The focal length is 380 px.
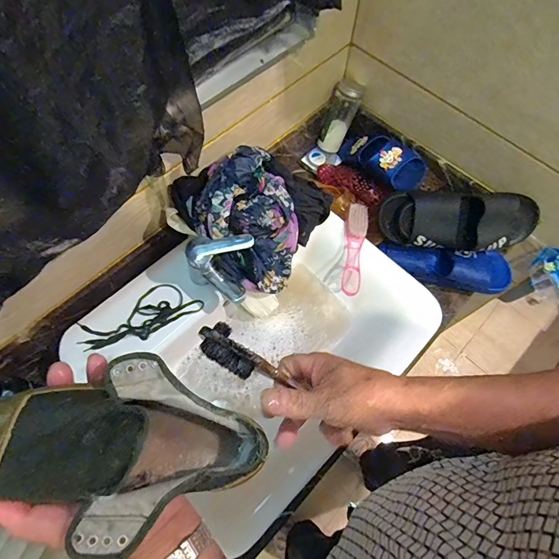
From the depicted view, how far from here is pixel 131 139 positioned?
1.520ft

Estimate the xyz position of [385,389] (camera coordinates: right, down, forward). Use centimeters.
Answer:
(9.9, 10.3, 35.2)

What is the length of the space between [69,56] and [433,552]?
527 millimetres

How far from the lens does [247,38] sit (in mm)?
546

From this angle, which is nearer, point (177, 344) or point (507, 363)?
point (177, 344)

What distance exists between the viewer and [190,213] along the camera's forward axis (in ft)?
2.095

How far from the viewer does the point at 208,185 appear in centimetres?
61.2

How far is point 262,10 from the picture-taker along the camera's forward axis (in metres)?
0.522

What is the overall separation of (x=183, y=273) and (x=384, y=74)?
0.582 meters

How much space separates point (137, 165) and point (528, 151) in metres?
0.675

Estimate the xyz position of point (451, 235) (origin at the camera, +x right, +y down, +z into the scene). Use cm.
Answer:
(33.8, -8.7, 74.1)

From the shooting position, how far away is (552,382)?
354 mm

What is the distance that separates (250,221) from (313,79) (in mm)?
410

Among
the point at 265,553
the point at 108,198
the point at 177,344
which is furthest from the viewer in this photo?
the point at 265,553

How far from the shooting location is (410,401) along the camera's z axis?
34.9 centimetres

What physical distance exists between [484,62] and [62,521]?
841 mm

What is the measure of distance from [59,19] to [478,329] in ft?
5.292

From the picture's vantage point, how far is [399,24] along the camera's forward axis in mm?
694

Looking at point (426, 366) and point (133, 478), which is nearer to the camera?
point (133, 478)

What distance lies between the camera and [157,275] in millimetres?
702

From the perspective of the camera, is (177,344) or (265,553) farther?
(265,553)

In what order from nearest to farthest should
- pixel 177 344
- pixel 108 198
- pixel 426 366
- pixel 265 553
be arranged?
pixel 108 198, pixel 177 344, pixel 265 553, pixel 426 366

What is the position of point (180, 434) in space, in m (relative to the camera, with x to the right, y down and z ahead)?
(-0.098, 0.153, 0.371)
